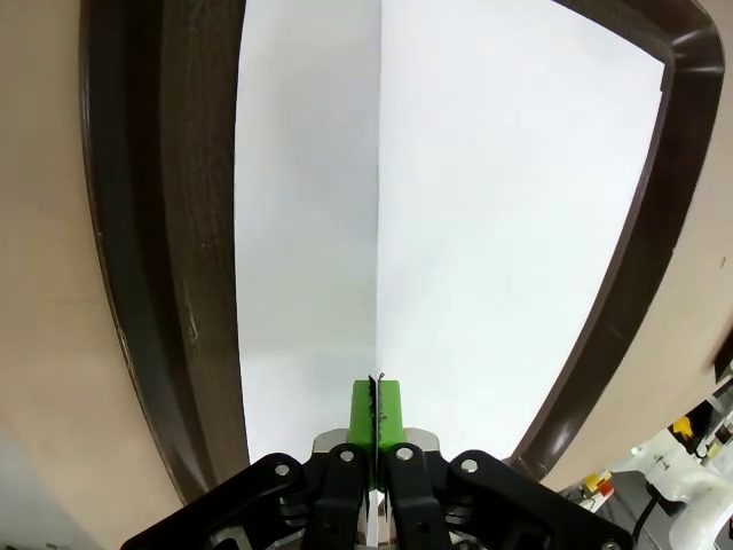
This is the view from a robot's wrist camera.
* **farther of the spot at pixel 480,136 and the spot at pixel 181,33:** The spot at pixel 480,136
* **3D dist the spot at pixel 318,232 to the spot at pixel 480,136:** 7.3 cm
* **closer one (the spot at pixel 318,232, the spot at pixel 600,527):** The spot at pixel 600,527
